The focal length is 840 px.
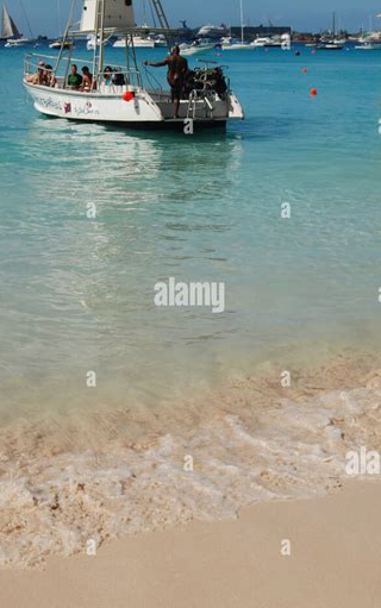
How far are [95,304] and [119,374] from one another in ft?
7.83

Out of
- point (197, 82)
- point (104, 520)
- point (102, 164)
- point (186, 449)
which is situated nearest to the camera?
point (104, 520)

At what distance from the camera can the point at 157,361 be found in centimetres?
818

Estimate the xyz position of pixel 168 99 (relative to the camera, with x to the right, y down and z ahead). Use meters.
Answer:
(-0.72, -6.72, 27.87)

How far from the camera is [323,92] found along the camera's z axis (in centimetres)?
5353

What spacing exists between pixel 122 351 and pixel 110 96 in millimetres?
19652

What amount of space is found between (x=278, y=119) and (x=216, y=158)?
1243 cm

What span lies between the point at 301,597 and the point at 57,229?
10568 mm

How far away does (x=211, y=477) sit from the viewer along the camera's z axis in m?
5.65

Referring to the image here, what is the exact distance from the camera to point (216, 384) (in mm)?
7547

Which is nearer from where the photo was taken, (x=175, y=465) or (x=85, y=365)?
(x=175, y=465)

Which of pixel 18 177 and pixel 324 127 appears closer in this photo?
pixel 18 177

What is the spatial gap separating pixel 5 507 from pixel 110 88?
23.4 metres

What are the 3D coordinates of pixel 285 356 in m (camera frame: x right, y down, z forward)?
(0.93, 0.51, 8.26)

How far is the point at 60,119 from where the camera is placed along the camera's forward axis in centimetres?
3036

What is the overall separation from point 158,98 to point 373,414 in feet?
75.0

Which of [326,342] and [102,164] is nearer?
[326,342]

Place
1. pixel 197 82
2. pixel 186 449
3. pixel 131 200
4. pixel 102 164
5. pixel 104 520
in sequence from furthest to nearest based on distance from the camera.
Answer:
pixel 197 82 > pixel 102 164 > pixel 131 200 > pixel 186 449 > pixel 104 520

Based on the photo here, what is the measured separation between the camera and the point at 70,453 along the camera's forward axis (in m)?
6.18

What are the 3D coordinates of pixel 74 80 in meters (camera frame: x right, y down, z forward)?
(-4.02, -7.74, 29.37)

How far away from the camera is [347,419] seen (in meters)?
6.60

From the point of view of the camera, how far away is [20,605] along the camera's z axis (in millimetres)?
4328

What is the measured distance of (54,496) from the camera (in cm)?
539
